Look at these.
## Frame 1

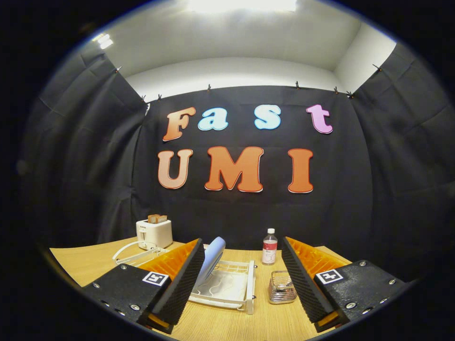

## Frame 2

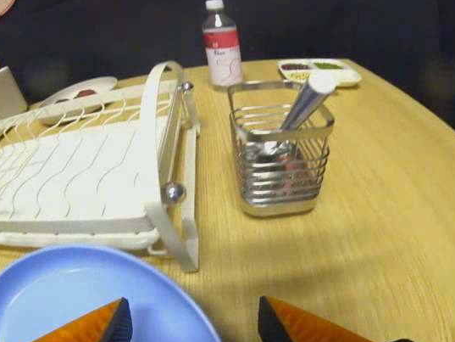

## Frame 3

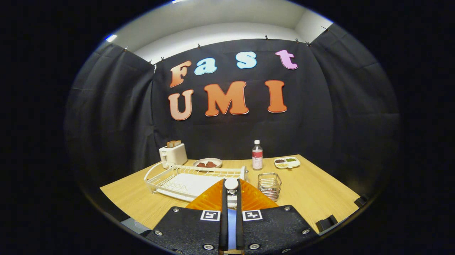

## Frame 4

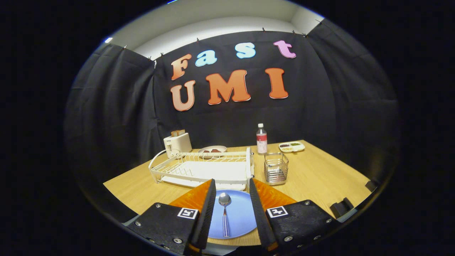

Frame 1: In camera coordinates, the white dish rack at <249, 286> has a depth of 23.1 centimeters.
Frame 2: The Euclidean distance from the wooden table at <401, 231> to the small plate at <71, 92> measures 69.0 centimeters.
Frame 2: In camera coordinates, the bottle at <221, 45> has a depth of 40.4 centimeters.
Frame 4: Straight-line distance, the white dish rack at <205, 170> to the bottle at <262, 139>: 33.7 centimeters.
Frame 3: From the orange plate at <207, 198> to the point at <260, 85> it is 92.5 centimeters.
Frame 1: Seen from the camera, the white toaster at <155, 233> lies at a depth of 57.8 centimeters.
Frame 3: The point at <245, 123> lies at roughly 86.3 centimeters from the camera.
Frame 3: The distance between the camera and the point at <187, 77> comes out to 92.9 centimeters.
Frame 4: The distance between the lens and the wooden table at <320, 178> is 28.5 centimeters.
